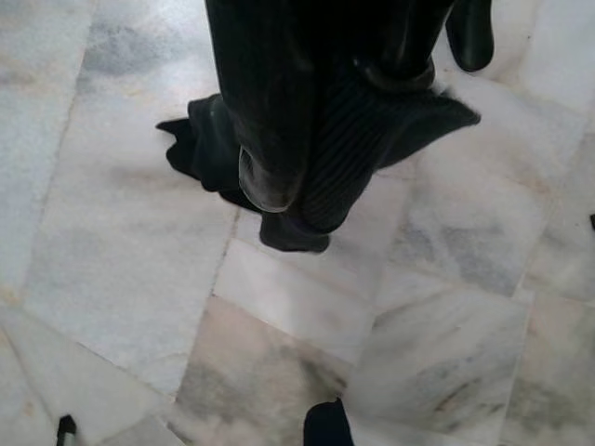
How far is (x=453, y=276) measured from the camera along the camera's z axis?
60.0cm

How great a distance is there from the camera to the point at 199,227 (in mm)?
589

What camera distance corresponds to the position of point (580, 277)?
0.612 meters

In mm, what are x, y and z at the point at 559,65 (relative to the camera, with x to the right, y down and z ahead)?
(415, -258, 575)

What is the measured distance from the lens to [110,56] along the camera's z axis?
0.544 meters

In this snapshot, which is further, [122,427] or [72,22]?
[122,427]

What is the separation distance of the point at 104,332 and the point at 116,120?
1.139 feet

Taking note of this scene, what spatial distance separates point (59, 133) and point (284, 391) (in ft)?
1.823

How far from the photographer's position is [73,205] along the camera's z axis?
57.6cm

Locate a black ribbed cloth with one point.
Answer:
(204, 153)

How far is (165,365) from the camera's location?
2.046 ft

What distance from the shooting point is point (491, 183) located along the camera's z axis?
587 mm

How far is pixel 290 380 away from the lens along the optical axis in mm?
645

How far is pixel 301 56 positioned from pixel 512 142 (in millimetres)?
628

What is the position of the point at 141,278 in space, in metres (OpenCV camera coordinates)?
(-0.252, 0.080, 0.602)

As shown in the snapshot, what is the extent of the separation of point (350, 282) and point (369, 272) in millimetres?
33
